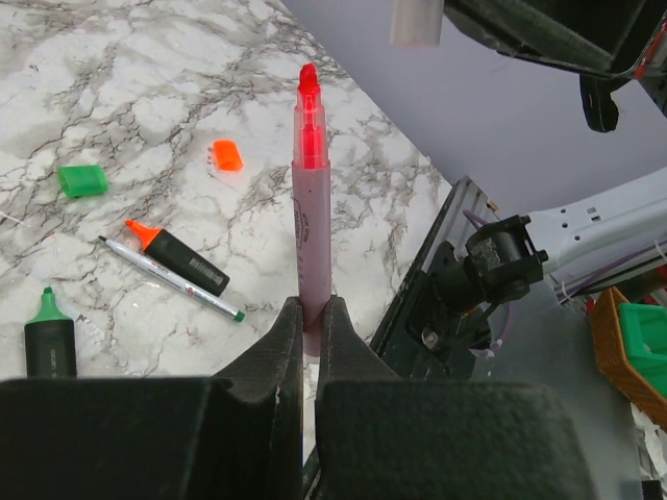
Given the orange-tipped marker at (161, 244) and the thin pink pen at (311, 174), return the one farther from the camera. The orange-tipped marker.
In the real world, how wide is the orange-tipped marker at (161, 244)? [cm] 2.5 centimeters.
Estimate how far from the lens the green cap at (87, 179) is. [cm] 33.4 centimeters.
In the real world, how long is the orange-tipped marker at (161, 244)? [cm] 10.0 centimeters.
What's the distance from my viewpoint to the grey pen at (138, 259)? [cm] 33.4 centimeters.
